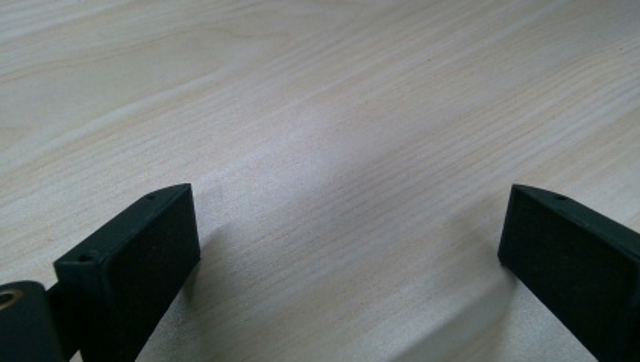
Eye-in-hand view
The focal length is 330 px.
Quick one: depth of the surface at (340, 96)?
~16.3cm
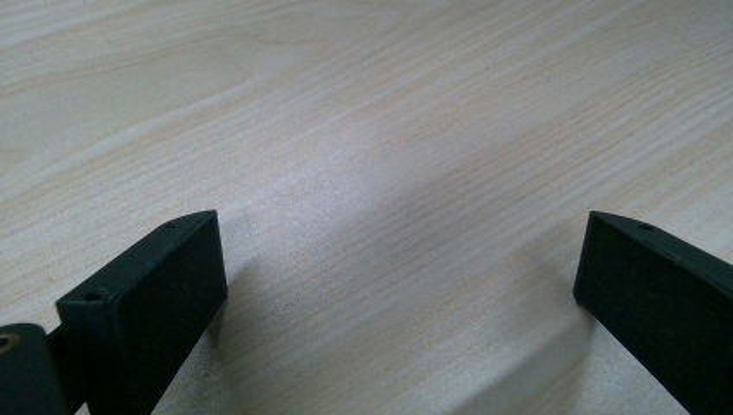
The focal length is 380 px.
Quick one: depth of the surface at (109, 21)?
~18.8cm
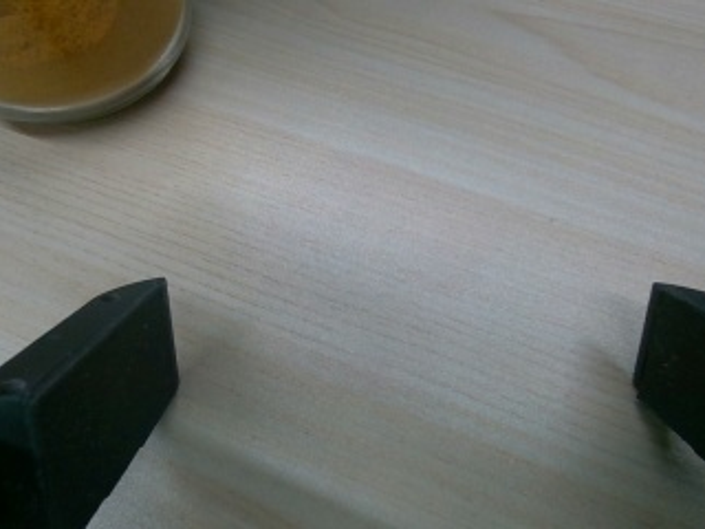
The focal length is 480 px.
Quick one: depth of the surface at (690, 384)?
~6.0cm
